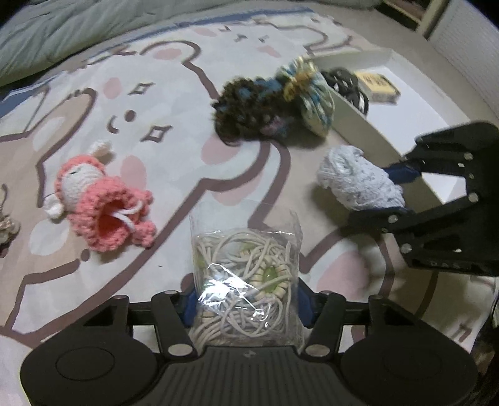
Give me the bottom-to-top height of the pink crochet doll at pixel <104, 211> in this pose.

5.5 centimetres.

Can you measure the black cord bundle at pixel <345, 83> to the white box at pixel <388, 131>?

9.9 centimetres.

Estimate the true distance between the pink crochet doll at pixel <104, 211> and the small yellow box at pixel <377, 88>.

38.9 centimetres.

